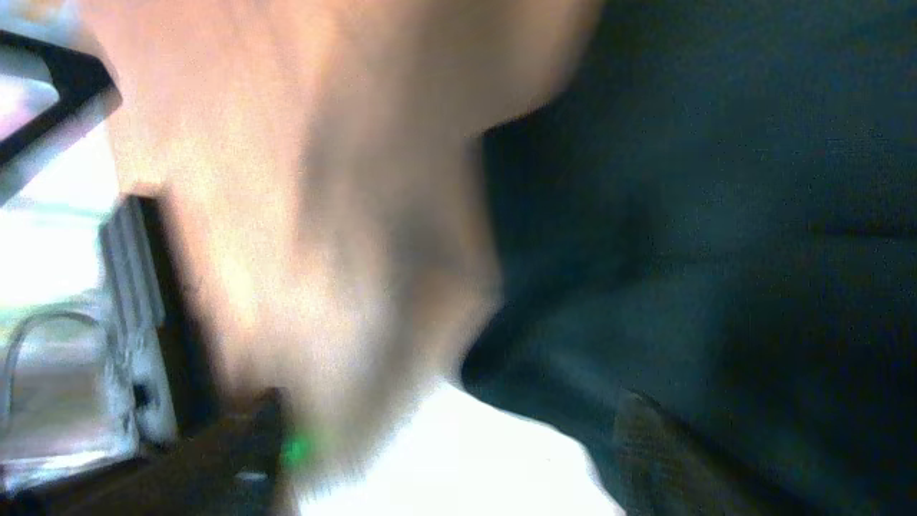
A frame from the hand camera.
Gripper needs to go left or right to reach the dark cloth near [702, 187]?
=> My answer: right.
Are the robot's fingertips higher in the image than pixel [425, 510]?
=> Yes.
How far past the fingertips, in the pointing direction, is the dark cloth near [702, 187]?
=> Roughly 0.081 metres.
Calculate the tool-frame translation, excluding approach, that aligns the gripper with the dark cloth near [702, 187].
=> The gripper should go 0.084 metres right and 0.027 metres up.
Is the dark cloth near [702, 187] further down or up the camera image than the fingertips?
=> In the camera image, the dark cloth near [702, 187] appears further up.
